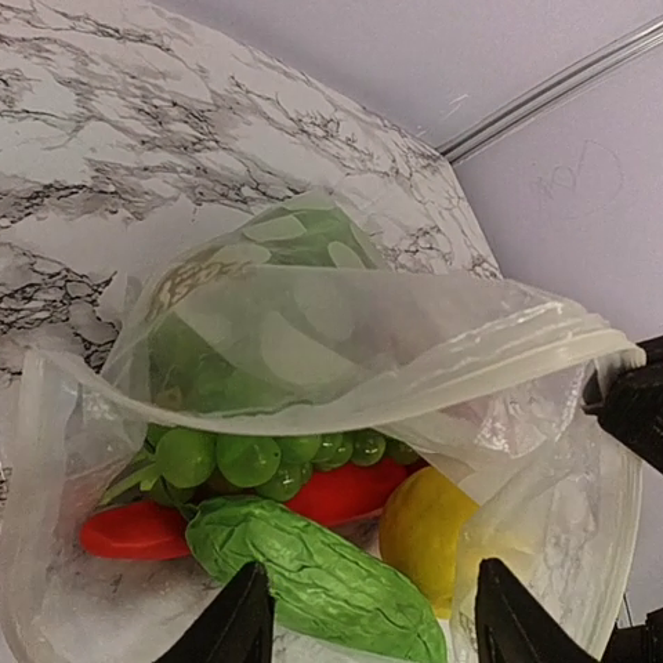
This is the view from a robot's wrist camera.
[request] Which arrow key, right or left, moves a cursor on this image from the yellow fruit located at (x=426, y=511) toward the green fruit located at (x=247, y=459)?
[reply] left
[request] After a horizontal flip of this frame, like a selfie preview, where would the bag located at (x=438, y=376) appear: left or right?
[reply] left
